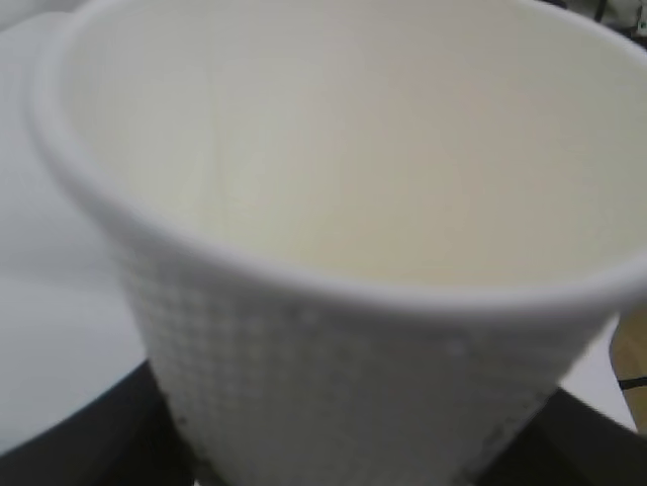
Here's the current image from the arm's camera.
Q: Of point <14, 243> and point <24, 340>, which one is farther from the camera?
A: point <14, 243>
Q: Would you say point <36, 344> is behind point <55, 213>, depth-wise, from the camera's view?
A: no
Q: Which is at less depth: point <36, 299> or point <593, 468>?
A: point <593, 468>
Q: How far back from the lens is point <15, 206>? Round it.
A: around 34 centimeters
